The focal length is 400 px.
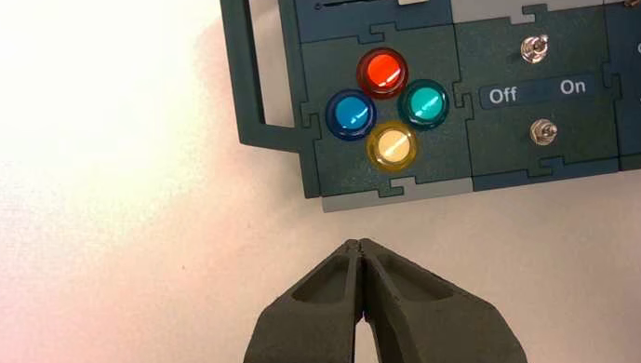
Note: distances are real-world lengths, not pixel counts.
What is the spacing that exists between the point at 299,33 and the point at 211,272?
209 mm

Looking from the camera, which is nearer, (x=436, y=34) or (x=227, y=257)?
(x=436, y=34)

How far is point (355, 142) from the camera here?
0.259m

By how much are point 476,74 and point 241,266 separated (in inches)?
9.34

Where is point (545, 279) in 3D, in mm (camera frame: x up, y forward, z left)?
(-86, 344, -198)

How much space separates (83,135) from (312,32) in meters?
0.219

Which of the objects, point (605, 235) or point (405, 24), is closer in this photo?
point (405, 24)

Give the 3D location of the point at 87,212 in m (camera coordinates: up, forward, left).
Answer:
(-0.027, 0.346, 0.197)

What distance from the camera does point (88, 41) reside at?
0.340 meters

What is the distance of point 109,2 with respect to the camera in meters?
0.339

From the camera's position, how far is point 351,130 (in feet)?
0.820

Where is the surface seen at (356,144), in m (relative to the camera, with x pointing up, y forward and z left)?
(0.024, 0.259, -0.024)

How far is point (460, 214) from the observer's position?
343mm

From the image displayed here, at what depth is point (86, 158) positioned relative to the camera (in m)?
0.344

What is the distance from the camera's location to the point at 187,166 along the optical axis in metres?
0.343

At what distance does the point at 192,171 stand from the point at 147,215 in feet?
0.175

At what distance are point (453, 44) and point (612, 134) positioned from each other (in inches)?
4.73

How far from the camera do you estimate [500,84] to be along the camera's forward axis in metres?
0.256

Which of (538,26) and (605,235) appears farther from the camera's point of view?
(605,235)

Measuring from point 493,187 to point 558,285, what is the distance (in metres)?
0.156

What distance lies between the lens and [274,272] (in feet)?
1.136
